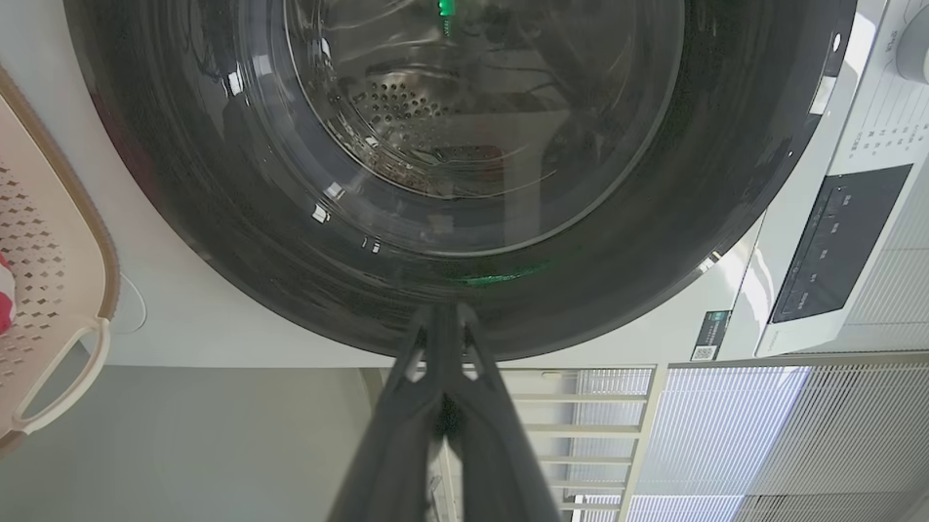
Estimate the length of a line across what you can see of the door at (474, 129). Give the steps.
Actual size ≈ 46.9 cm
Edges: (106, 129), (811, 129)
Size in the image = 811 - 106 = 705 px
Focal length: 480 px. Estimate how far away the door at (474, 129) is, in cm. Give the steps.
Distance = focal length · actual size / size in the image = 480 · 46.9 / 705 = 31.9 cm
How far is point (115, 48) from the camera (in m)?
0.301
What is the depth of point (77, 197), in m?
0.398
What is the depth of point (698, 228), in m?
0.345
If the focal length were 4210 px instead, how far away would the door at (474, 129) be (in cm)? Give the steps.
Distance = focal length · actual size / size in the image = 4210 · 46.9 / 705 = 280.1 cm
